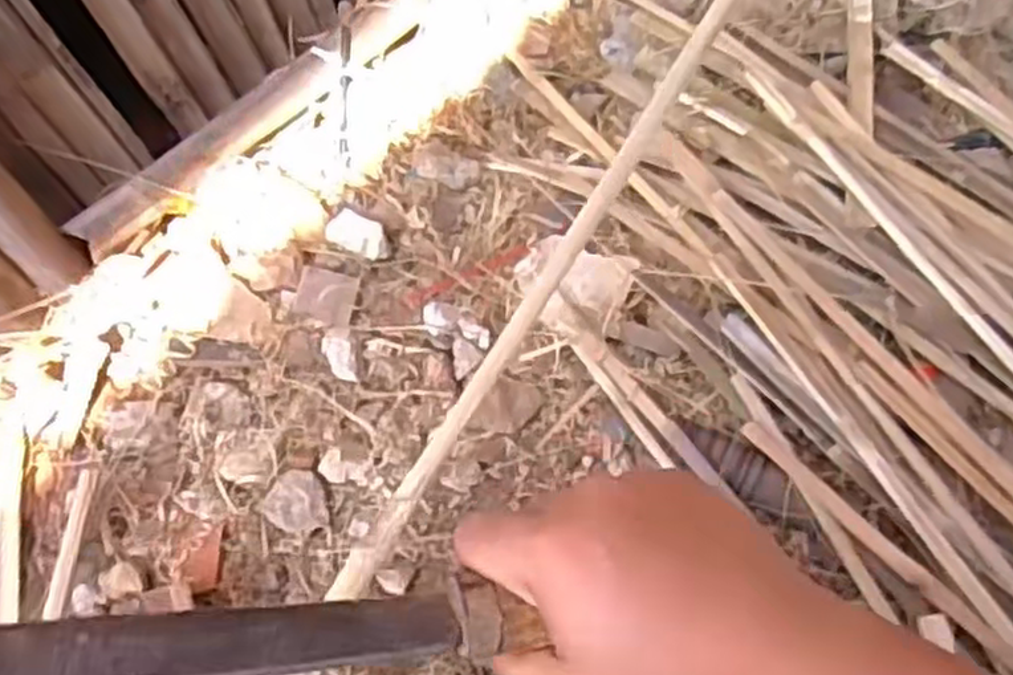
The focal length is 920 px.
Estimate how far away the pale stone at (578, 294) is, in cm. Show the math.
Opposite edges: (514, 270), (624, 305)
True span ≈ 11.0 cm
Span in the image = √((624 − 514)² + (305 − 270)²) = 115 px
Depth = focal length × true span ÷ span in the image = 920 × 11.0 ÷ 115 = 88.0 cm
